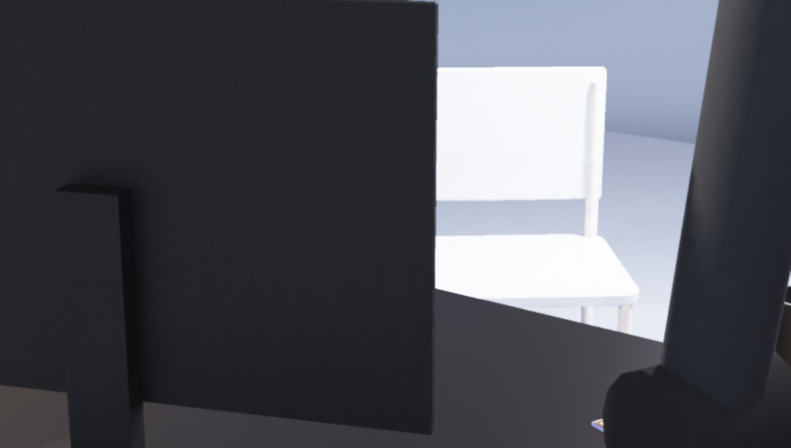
The z-distance from the camera to point [692, 431] is 960 millimetres.
As the crow flies, point [766, 25] to point [531, 73] is 2260 millimetres.
The straight-line distance between point [191, 205] and point [648, 219] is 4072 millimetres.
From where the picture was taken, point [154, 409] is about 1386 millimetres away.
